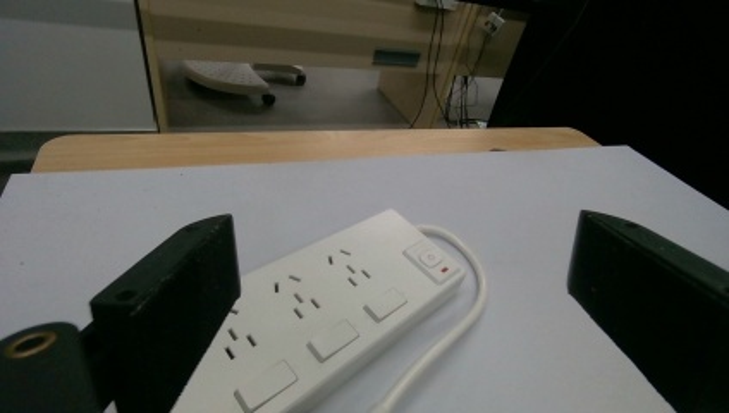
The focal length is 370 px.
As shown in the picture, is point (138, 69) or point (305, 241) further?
point (138, 69)

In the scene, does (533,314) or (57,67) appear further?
(57,67)

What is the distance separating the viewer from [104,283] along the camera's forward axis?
0.796 ft

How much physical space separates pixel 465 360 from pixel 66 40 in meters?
1.410

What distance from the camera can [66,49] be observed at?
1113mm

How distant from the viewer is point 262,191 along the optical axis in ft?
1.131

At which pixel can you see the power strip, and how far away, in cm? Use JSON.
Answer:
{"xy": [332, 314], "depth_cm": 23.1}

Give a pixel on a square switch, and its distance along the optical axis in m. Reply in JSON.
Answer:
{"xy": [385, 305], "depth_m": 0.241}

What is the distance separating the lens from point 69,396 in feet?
0.150

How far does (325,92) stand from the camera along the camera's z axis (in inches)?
81.41

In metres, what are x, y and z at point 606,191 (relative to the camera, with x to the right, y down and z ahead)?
(0.315, -0.020, 0.484)

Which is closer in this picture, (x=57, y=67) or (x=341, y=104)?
(x=57, y=67)

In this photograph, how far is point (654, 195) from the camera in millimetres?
504

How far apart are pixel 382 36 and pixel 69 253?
1.438 m

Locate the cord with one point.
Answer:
(463, 324)

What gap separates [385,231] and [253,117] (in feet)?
5.085

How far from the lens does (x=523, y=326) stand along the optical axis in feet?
0.938

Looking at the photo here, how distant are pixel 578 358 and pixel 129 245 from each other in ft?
1.111

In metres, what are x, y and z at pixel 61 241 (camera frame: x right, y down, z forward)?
(-0.214, 0.025, 0.260)

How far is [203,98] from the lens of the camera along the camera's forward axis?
1737 mm
